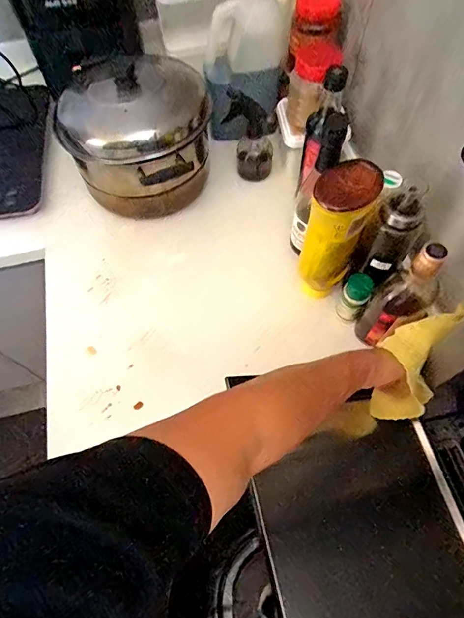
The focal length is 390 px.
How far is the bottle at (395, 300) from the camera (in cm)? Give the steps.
Edge pixels: (447, 249), (357, 338)
True size ≈ 16.8 cm
Apparent size = √((447 − 357)² + (338 − 249)²) = 127 px
Distance = focal length × true size / apparent size = 390 × 16.8 / 127 = 51.6 cm
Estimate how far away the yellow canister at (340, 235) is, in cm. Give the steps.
Edge pixels: (364, 159), (306, 291)
True size ≈ 20.4 cm
Apparent size = √((364 − 306)² + (291 − 159)²) = 144 px
Distance = focal length × true size / apparent size = 390 × 20.4 / 144 = 55.2 cm
